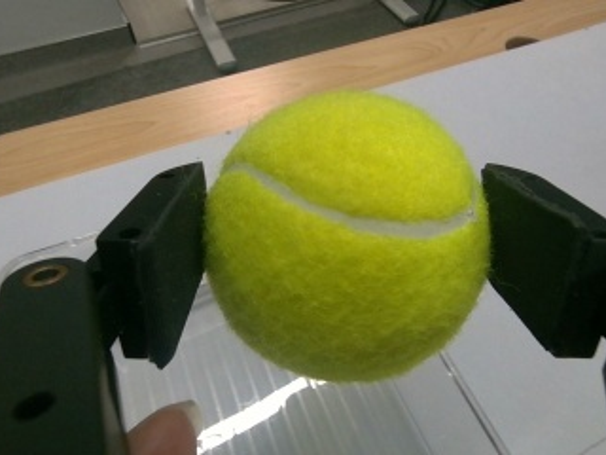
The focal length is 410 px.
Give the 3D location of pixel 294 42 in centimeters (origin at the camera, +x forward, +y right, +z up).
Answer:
(166.1, -3.3, 74.7)

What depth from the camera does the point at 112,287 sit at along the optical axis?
7.5 cm

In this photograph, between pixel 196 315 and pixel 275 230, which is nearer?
pixel 275 230

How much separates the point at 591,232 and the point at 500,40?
480 mm

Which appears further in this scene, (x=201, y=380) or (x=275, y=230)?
(x=201, y=380)

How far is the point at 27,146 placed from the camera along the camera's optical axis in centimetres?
36.8

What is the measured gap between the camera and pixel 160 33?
66.27 inches

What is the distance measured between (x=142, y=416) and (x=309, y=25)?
180.9cm

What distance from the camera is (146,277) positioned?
0.073 m

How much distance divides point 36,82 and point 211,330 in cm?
165.3

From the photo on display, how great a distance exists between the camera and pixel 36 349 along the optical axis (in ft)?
0.189

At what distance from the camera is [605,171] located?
0.312 metres

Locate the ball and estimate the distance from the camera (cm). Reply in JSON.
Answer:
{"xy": [345, 232], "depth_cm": 6.3}

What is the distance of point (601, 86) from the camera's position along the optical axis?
375 millimetres

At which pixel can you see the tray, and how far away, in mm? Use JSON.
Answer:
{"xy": [294, 408], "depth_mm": 211}

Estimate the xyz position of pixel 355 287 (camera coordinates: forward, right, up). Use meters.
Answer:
(0.066, 0.008, -0.010)

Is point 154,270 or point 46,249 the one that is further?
point 46,249

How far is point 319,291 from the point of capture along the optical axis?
0.219ft

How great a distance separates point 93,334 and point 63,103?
5.407 feet
